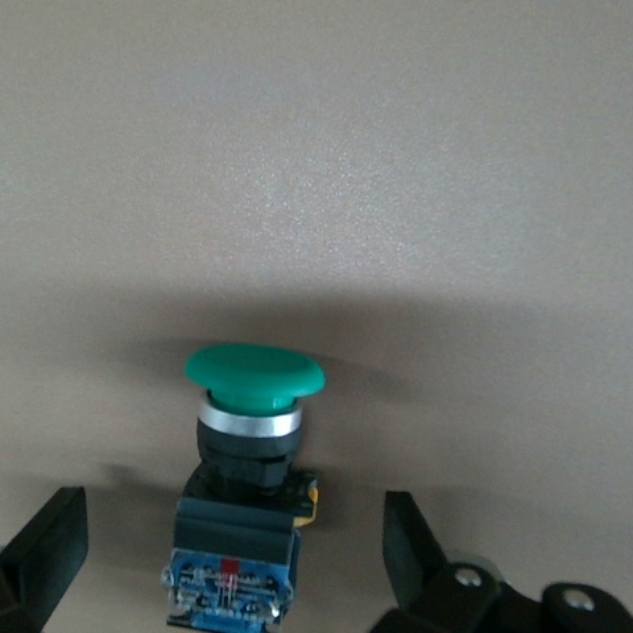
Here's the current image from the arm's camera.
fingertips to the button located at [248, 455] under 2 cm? no
